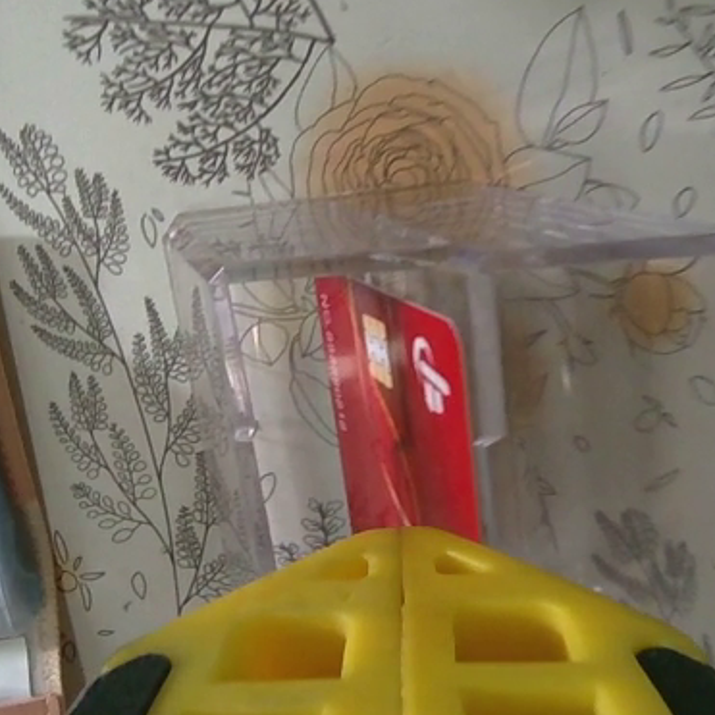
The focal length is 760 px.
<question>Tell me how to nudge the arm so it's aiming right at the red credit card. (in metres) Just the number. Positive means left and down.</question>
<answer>0.001, -0.015</answer>
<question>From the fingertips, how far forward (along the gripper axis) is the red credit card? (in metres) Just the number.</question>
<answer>0.027</answer>
